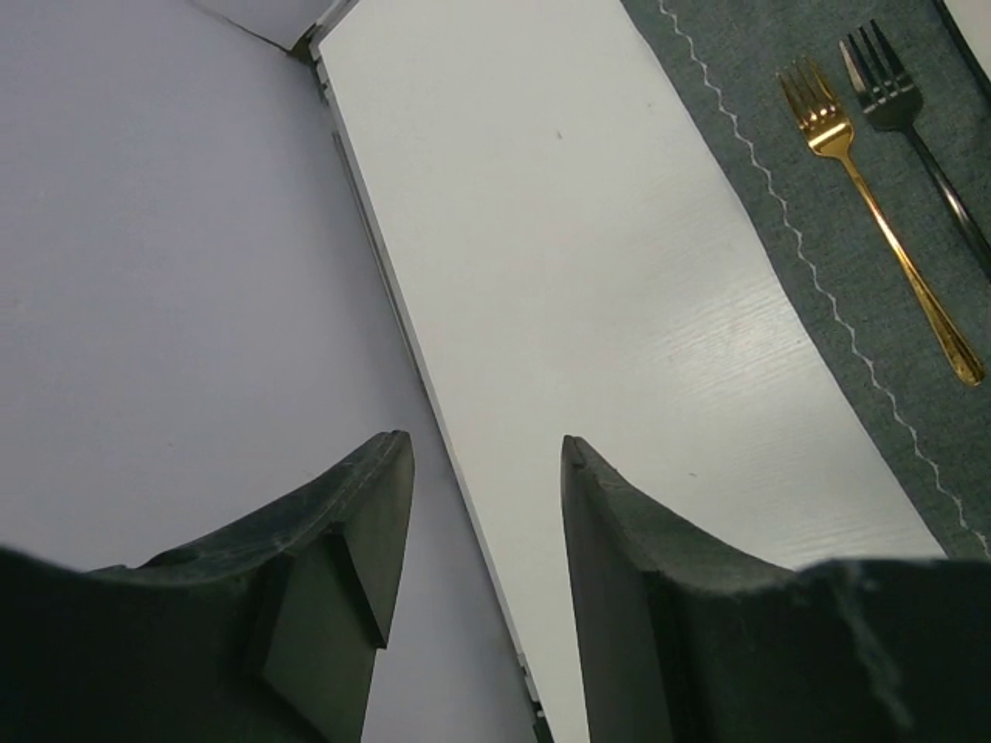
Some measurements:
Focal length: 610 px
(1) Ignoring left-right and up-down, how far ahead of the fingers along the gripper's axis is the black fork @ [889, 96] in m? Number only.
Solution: 0.261
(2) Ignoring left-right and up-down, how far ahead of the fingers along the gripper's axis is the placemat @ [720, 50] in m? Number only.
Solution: 0.339
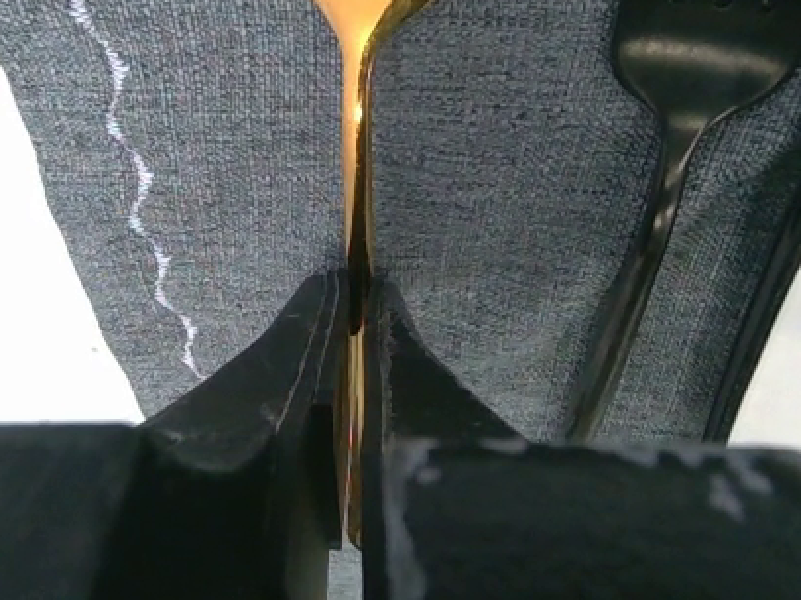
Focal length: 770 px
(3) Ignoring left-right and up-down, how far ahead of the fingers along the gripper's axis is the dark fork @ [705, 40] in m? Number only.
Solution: 0.006
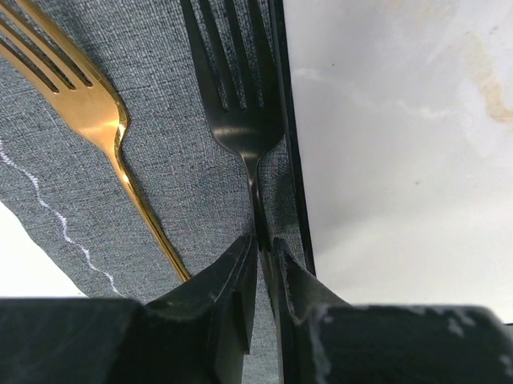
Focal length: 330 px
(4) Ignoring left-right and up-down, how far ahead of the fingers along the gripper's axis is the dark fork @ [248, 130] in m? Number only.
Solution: 0.012
